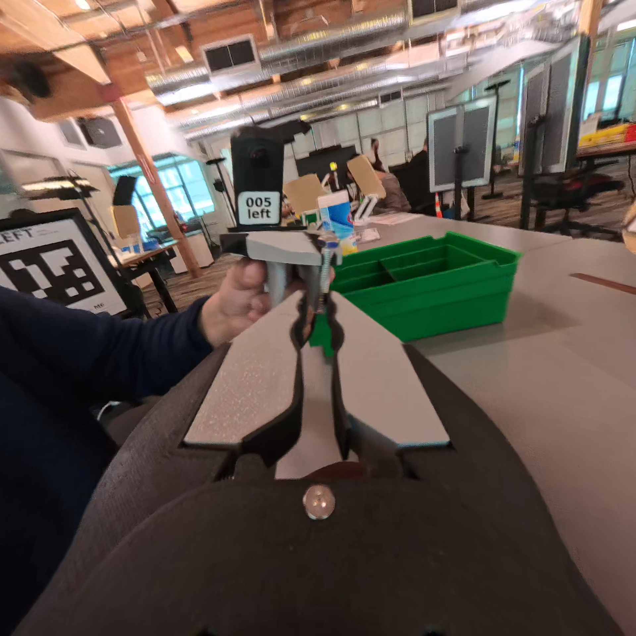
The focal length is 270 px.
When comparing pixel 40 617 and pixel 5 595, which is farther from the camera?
pixel 5 595

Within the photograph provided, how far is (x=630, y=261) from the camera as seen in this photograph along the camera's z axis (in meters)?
0.46

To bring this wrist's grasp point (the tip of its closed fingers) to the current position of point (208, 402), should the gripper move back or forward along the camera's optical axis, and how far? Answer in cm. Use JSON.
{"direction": "back", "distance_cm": 7.9}

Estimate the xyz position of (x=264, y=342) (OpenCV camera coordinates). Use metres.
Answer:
(-0.019, 0.009, 0.096)

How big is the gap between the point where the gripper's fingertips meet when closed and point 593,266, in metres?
0.59

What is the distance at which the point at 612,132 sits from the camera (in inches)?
81.74

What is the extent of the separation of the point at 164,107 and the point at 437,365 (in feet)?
21.76

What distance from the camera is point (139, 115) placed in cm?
455.3

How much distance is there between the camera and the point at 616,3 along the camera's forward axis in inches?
160.00

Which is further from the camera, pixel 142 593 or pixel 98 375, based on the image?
pixel 98 375

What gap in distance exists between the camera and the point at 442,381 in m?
0.08

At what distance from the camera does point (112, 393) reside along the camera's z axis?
0.36m

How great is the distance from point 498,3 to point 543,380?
5538 millimetres

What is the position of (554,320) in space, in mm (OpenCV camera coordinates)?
(323, 3, 366)

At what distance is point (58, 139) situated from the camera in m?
4.05

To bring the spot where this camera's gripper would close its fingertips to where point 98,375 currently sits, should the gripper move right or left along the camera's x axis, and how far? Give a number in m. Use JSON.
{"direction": "left", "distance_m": 0.284}

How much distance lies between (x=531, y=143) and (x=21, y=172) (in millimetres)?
5376

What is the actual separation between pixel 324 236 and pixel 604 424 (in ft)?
0.94

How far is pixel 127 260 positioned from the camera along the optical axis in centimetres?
192.1

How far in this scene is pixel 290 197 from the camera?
70.65 inches

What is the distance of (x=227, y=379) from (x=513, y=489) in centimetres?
7.5

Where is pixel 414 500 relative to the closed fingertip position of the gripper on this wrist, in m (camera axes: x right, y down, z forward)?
(0.019, 0.048, -0.103)

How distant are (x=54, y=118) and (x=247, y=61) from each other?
2.87 m

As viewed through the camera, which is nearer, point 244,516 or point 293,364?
point 244,516

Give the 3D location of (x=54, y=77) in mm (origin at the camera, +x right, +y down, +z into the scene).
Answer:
(-3527, -3217, 3572)

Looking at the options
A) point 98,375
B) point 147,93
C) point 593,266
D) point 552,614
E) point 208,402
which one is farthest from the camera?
point 147,93

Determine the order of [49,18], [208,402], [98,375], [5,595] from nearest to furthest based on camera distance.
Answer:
1. [208,402]
2. [5,595]
3. [98,375]
4. [49,18]
